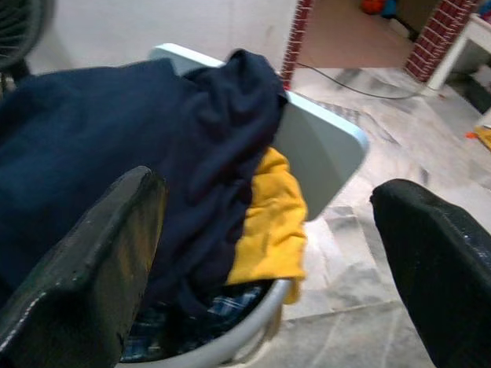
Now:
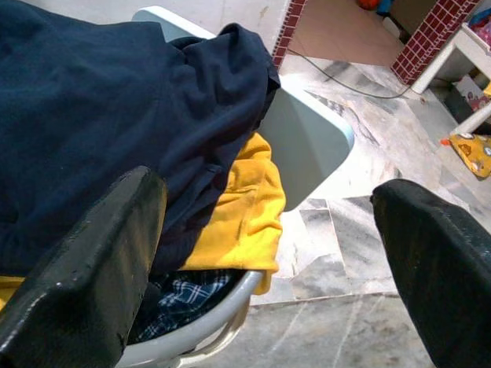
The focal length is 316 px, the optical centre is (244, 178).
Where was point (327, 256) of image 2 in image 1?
[360, 264]
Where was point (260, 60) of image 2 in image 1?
[267, 80]
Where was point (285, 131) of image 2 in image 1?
[300, 143]
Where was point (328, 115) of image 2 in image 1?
[339, 123]
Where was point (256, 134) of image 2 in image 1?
[271, 149]
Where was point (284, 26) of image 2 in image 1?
[291, 42]
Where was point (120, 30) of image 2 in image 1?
[138, 70]
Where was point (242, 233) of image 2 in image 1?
[268, 244]
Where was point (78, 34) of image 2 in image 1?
[103, 79]
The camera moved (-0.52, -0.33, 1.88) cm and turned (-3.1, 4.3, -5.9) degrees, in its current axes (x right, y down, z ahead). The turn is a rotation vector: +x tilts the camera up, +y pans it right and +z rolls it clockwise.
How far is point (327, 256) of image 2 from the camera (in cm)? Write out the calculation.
Match in image 1: (360, 264)
Lens distortion: small
Without the rotation = (360, 264) rotated by (3.1, -4.3, 5.9) degrees = (324, 254)
Parallax in x = 324 − 327 = -3 px, too small to triangulate
Estimated depth ≈ 103.9 cm
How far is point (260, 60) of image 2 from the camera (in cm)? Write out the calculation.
Match in image 1: (267, 80)
Lens distortion: small
Without the rotation = (267, 80) rotated by (3.1, -4.3, 5.9) degrees = (254, 63)
Parallax in x = 254 − 260 = -6 px, too small to triangulate
Estimated depth ≈ 32.8 cm
